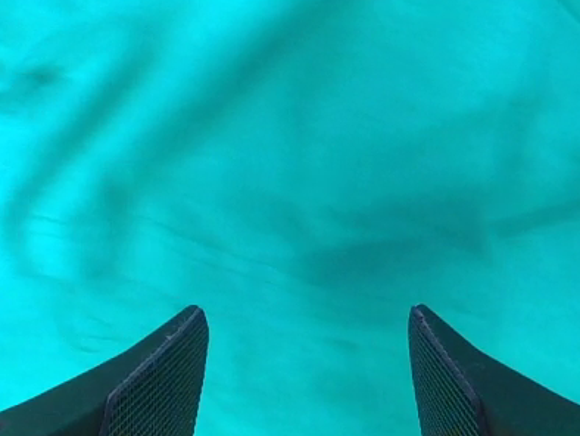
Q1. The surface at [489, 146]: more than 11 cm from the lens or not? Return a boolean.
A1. true

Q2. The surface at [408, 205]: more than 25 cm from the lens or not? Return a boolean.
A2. false

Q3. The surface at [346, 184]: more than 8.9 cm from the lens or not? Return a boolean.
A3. true

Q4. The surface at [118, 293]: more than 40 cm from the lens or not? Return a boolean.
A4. false

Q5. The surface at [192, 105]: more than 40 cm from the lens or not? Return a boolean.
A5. false

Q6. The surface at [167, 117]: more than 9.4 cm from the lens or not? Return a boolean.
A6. true

